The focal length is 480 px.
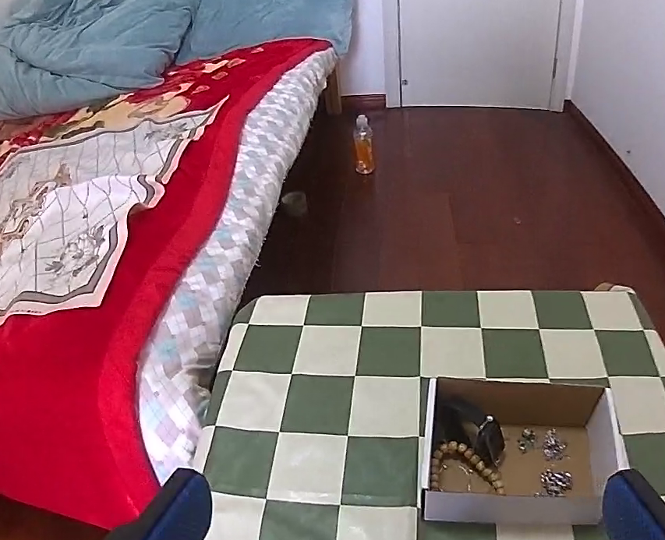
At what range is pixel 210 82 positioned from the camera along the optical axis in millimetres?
1496

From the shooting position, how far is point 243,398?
53.3cm

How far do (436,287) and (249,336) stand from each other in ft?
2.596

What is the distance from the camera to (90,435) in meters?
0.520

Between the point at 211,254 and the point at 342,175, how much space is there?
116.8 cm

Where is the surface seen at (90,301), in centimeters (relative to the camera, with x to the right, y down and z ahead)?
(-34.0, 3.3, 60.8)

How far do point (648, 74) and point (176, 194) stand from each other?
5.232ft

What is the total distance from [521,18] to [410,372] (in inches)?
84.19

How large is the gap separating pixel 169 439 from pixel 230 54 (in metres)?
1.669

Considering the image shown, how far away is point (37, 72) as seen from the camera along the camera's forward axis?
1.564 meters

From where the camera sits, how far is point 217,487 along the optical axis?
1.470 feet

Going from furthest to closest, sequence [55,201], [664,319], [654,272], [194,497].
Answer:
[654,272] → [664,319] → [55,201] → [194,497]

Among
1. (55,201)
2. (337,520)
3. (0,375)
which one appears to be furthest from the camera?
(55,201)

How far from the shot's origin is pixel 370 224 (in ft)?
5.130

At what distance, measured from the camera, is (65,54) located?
1.573 m

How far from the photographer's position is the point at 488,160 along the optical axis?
6.081 feet

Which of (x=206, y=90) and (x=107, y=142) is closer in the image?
(x=107, y=142)

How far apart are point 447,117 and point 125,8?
1.591m

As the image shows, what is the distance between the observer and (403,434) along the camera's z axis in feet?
1.546

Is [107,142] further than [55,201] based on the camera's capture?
Yes

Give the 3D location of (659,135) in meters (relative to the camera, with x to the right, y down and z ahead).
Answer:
(1.100, -0.512, 1.329)

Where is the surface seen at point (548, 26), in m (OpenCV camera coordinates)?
(0.998, -1.247, 1.969)

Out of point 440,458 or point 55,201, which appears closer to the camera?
point 440,458
